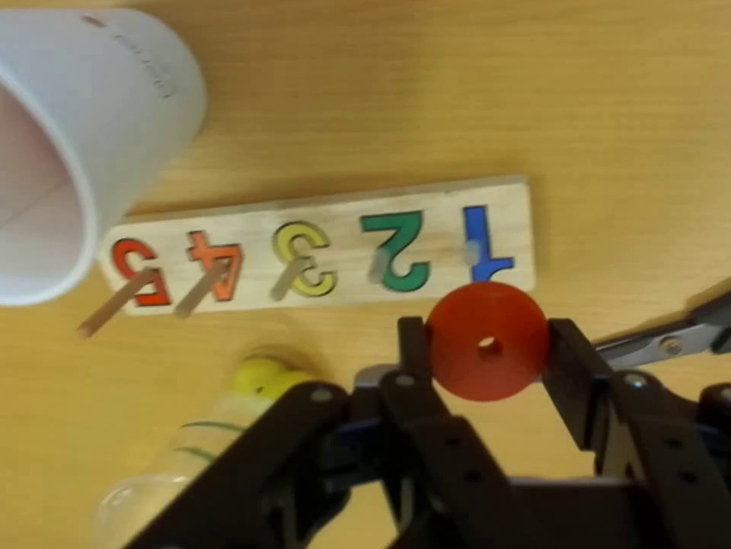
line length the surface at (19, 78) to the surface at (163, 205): 6 in.
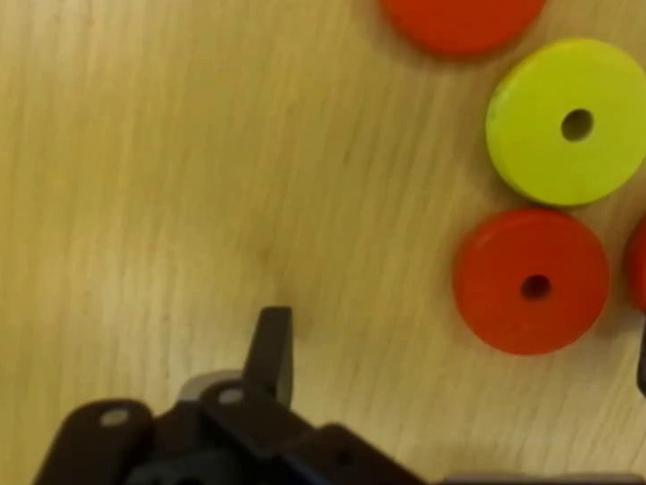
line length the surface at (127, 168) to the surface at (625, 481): 5 in.
